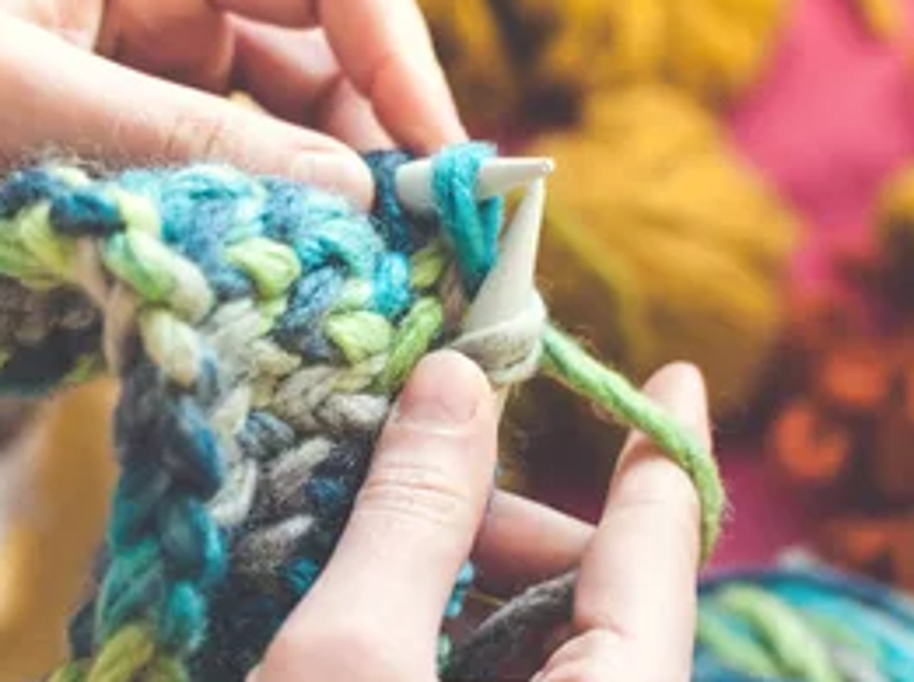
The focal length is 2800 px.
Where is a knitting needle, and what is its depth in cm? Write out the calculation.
Location: (509, 292)
Opposite edges: (464, 599), (544, 162)
Size in the image = √((544 - 464)² + (599 - 162)²) = 444 px
Real size ≈ 8.3 cm
Distance = focal length · real size / size in the image = 2800 · 8.3 / 444 = 52.3 cm
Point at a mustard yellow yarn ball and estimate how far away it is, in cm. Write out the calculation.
Location: (663, 243)
Opposite edges: (597, 96), (744, 407)
Size in the image = √((744 - 597)² + (407 - 96)²) = 344 px
Real size ≈ 8.8 cm
Distance = focal length · real size / size in the image = 2800 · 8.8 / 344 = 71.6 cm
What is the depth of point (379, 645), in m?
0.47
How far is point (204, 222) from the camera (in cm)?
49.5
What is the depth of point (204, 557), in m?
0.48
